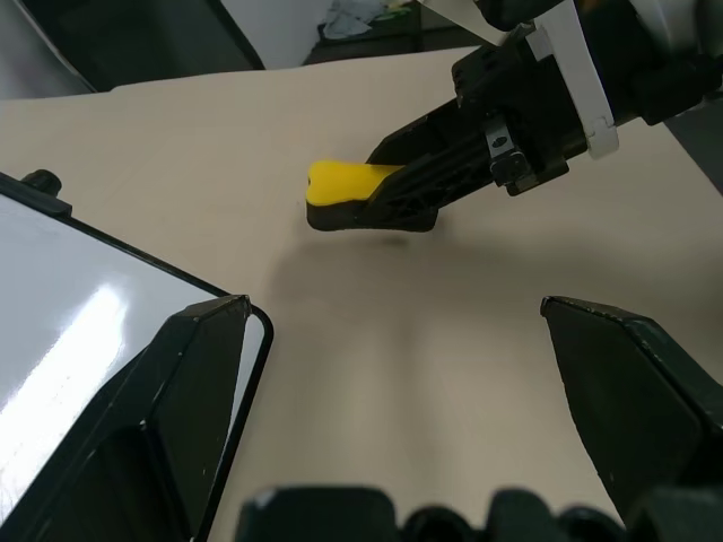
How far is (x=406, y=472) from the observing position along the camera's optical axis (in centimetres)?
16.8

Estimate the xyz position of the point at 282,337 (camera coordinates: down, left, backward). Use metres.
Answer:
(0.032, 0.038, -0.220)

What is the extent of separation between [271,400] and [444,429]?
74mm

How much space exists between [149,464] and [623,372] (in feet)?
0.24

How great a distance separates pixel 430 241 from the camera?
0.26 meters

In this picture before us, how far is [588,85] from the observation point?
157 millimetres

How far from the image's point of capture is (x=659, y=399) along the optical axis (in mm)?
65

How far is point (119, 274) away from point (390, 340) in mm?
124

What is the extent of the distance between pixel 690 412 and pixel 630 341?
1.4cm

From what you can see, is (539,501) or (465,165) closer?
(539,501)

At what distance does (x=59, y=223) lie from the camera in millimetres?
191

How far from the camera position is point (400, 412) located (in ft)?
0.61

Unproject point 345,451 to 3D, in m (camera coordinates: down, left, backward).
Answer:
(0.071, 0.006, -0.177)

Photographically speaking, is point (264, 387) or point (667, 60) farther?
point (264, 387)

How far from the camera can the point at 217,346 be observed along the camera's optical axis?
82 mm

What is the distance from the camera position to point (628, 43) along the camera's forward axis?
155 mm

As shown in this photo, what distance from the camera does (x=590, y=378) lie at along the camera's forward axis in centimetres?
8.3

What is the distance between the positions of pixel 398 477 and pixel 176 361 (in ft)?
0.41

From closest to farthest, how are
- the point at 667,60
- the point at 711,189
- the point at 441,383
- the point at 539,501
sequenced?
the point at 539,501
the point at 667,60
the point at 441,383
the point at 711,189

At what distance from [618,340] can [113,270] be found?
0.620 feet

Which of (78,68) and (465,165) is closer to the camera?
(465,165)

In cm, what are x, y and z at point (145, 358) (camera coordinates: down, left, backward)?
(1.3, 3.2, -6.7)

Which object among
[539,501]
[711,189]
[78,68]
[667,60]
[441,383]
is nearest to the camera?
[539,501]
